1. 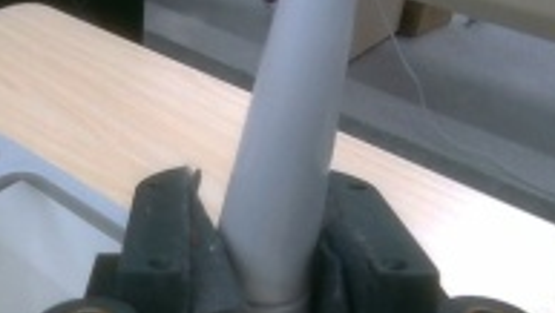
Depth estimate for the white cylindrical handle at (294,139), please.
~3.4 inches
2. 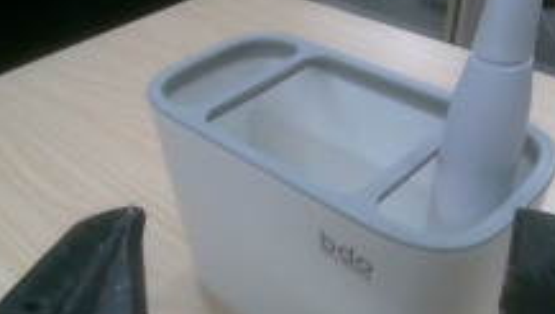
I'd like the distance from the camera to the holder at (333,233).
~6.7 inches
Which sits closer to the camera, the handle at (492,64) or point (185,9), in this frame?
The handle at (492,64)
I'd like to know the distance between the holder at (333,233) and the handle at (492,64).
~2.6 inches
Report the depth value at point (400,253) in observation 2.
~6.1 inches
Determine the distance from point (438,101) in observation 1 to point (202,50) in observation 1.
~27.6 inches
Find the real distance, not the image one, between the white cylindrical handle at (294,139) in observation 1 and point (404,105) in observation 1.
~68.9 inches
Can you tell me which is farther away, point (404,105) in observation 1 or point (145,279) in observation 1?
Point (404,105) in observation 1
